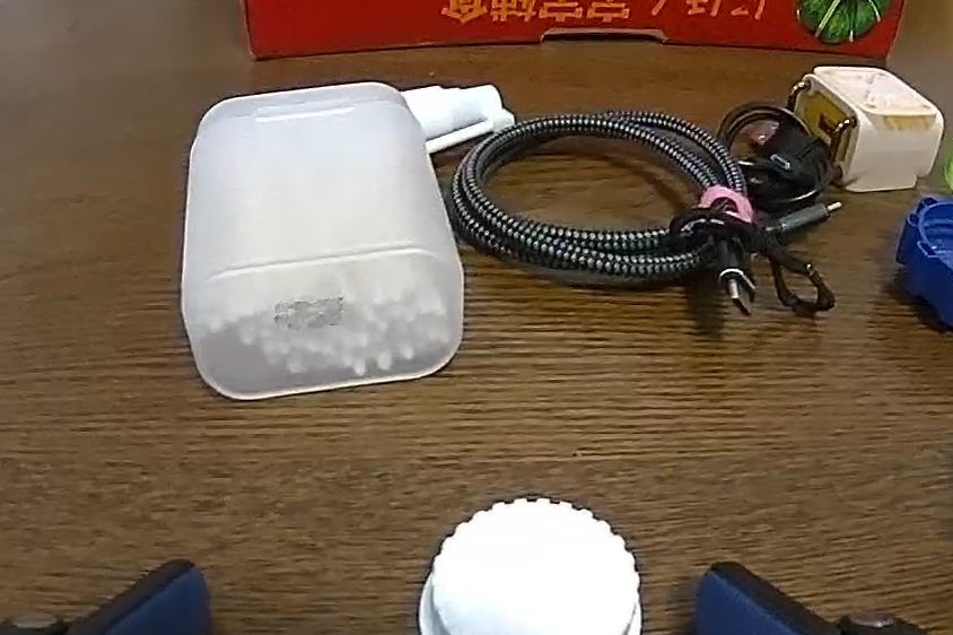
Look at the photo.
Input: Is the frosted plastic box at (x=320, y=272) narrow enough to fit between fingers that open to 0.08 meters? Return JSON.
Output: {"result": true}
Input: Which side of the image should the frosted plastic box at (x=320, y=272) move toward to become horizontally centred? Return JSON.
Output: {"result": "right"}
